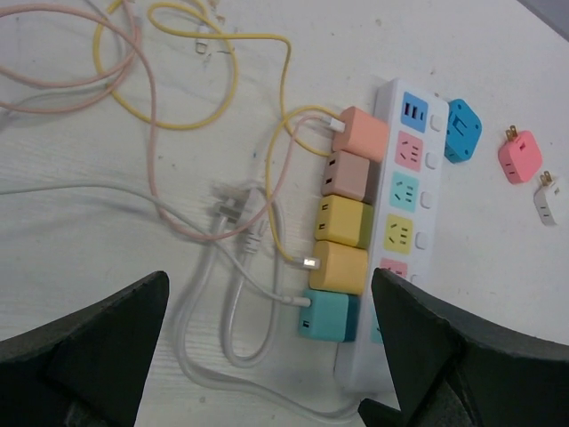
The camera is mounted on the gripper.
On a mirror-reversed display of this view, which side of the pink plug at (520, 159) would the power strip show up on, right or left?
right
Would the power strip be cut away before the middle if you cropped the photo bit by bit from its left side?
no
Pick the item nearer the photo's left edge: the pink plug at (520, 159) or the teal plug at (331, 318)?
the teal plug
